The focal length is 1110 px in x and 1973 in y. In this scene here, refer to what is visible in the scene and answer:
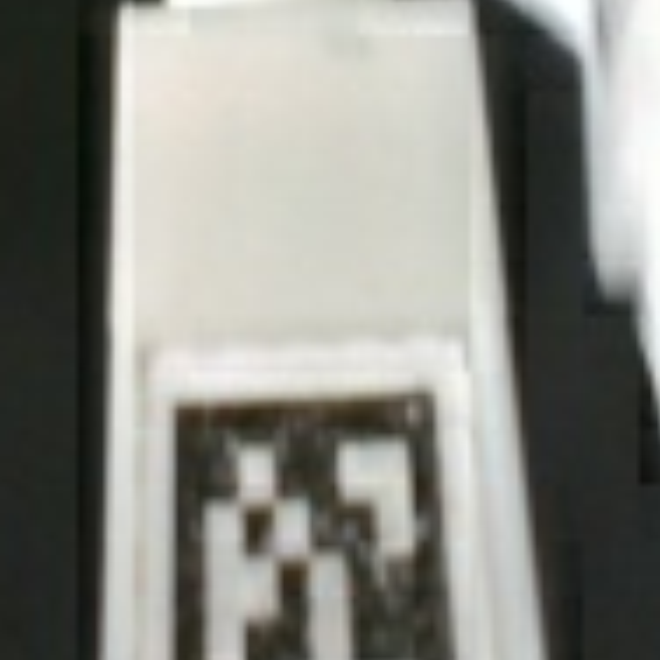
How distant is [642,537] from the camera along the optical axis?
183mm

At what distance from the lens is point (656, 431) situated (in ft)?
0.62

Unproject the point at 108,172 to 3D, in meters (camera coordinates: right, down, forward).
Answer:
(-0.040, -0.016, 0.197)

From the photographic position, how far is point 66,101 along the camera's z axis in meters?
0.20

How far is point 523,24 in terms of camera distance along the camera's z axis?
21.4 centimetres

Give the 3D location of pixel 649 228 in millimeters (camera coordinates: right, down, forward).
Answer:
(51, -9, 182)

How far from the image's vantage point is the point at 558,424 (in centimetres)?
18.8

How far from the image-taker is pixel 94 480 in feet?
0.58

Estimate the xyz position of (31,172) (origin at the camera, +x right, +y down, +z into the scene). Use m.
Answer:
(-0.054, -0.016, 0.196)

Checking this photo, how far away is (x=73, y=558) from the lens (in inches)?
6.86

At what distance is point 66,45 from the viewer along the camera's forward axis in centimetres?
20.6

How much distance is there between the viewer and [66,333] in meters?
0.19
